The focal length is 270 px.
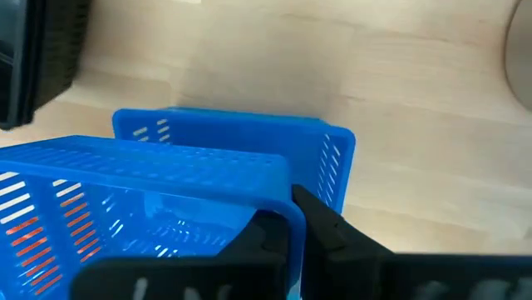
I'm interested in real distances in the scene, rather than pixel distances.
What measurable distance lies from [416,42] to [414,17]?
16 millimetres

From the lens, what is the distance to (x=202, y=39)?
0.201 m

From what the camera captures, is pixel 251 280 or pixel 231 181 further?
pixel 231 181

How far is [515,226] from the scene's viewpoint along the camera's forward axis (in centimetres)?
21.9

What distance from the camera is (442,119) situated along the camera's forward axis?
195mm

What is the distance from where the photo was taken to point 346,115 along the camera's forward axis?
0.676ft

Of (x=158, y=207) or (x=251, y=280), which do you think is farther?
(x=158, y=207)

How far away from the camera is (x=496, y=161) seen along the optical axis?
0.200 m

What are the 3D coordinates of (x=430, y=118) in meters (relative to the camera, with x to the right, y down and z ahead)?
(0.121, -0.023, 0.196)

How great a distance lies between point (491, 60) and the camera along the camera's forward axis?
17.4 cm

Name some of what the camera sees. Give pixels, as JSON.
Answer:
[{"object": "blue basket", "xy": [150, 192]}]

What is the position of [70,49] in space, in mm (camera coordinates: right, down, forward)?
(-148, -76, 201)

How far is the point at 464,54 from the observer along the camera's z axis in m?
0.175

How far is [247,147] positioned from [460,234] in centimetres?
19.9

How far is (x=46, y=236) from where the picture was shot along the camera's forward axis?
14.4cm

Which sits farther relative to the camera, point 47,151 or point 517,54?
point 517,54

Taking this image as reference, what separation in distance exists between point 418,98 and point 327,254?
174 millimetres

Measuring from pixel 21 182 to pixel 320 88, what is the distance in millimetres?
188
